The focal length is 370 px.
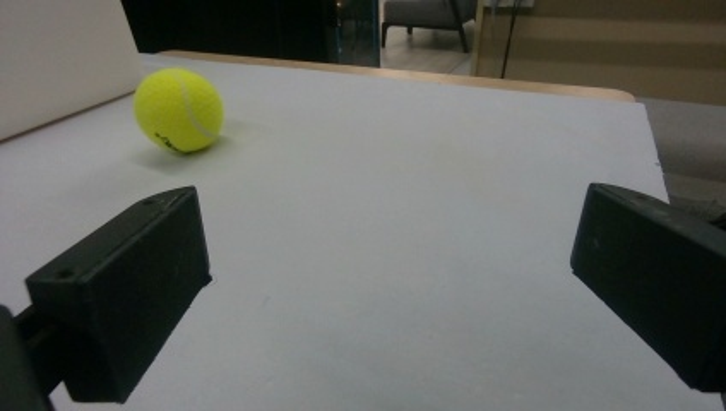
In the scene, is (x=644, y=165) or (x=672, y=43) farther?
(x=672, y=43)

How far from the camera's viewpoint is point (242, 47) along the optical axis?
4.253ft

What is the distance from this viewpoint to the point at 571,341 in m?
0.15

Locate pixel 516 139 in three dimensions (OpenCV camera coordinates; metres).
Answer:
(0.123, -0.052, 0.296)

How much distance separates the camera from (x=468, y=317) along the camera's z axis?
15.9cm

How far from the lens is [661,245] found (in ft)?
0.22

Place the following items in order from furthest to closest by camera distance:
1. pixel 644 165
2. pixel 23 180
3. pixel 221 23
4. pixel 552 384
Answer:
pixel 221 23 > pixel 23 180 > pixel 644 165 > pixel 552 384

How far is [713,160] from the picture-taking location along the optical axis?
1.39 meters

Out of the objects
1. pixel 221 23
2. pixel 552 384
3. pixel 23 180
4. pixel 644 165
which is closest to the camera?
pixel 552 384

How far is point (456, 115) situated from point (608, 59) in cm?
135.6

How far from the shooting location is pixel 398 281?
181 millimetres

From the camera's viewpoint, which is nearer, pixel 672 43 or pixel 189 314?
pixel 189 314

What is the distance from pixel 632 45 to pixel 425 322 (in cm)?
159.5

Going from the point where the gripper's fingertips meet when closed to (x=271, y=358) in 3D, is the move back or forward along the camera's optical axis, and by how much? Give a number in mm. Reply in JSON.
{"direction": "forward", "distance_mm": 38}

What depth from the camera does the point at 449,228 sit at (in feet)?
0.69

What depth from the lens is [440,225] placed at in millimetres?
215

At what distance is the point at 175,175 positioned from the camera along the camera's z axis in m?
0.29

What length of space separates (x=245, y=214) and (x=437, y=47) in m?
2.91

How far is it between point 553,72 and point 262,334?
1.57m

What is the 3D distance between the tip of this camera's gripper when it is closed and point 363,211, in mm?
121

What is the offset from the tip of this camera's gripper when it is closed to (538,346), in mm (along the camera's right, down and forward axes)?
(60, 49, 33)

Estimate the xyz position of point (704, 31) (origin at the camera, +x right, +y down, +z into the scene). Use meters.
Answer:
(1.145, -0.580, 1.242)

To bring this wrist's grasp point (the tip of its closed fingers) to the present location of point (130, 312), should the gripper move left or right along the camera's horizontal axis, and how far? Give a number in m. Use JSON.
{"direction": "left", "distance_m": 0.048}

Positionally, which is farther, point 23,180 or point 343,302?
point 23,180

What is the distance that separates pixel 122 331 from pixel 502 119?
33.2 cm

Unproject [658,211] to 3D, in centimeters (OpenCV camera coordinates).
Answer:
(5.8, 0.1, 7.3)

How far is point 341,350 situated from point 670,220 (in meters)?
0.12
